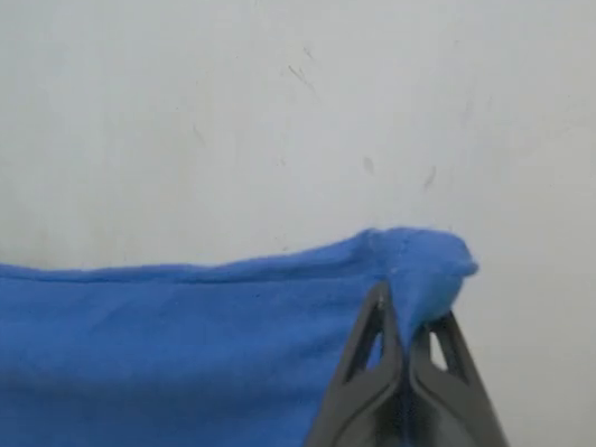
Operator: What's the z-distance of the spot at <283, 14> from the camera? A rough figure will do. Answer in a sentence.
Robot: From the lens, the spot at <283, 14> is about 55 centimeters away.
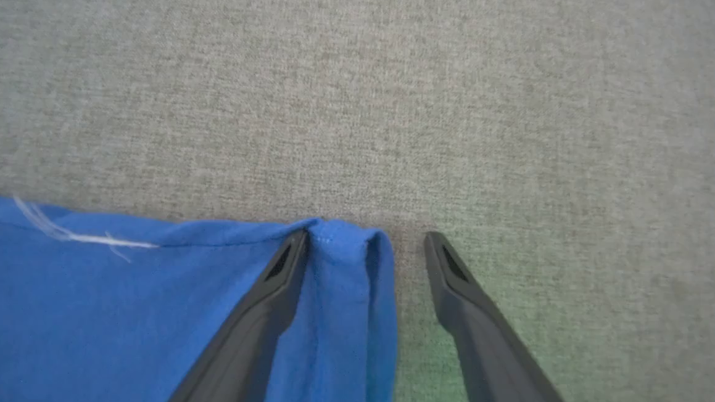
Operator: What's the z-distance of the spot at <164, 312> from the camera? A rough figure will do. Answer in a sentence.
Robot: From the lens, the spot at <164, 312> is about 9 centimeters away.
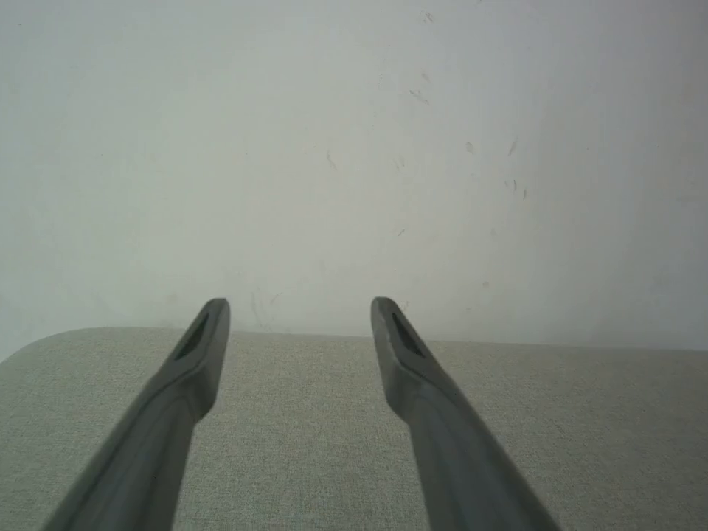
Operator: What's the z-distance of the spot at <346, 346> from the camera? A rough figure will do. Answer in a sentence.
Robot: From the lens, the spot at <346, 346> is about 46 centimeters away.
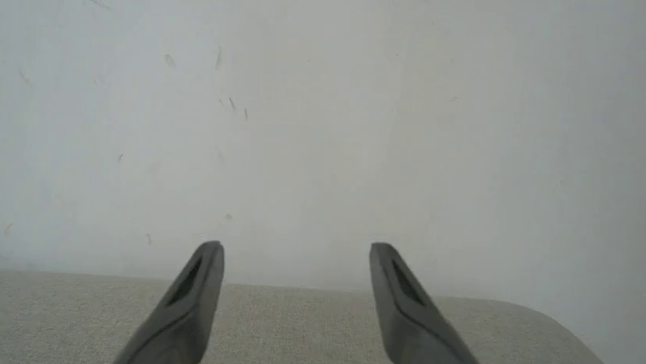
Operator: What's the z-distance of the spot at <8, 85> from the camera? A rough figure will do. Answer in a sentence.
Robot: From the lens, the spot at <8, 85> is about 51 centimeters away.
